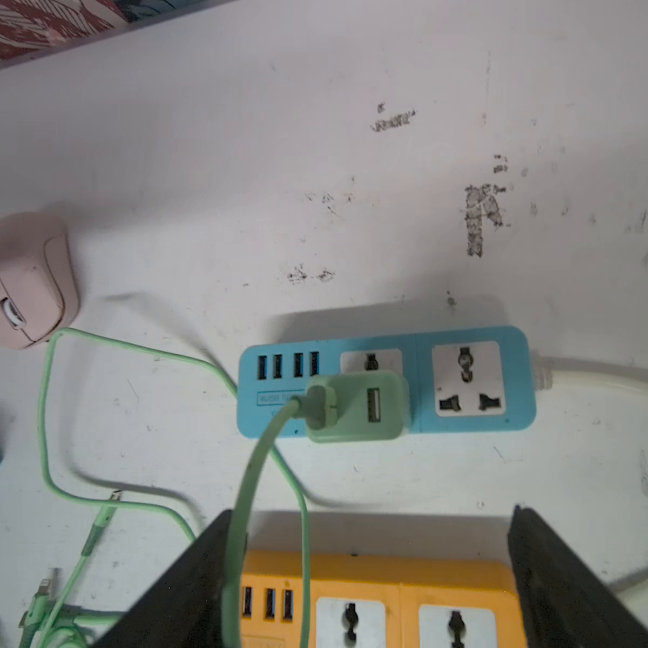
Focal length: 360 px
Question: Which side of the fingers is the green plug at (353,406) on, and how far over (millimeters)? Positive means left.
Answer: +10

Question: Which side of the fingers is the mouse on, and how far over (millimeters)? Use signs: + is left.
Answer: +250

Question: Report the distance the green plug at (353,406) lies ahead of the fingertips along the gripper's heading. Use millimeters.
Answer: 52

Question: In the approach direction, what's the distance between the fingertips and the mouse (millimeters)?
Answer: 174

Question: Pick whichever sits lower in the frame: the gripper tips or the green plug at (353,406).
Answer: the gripper tips

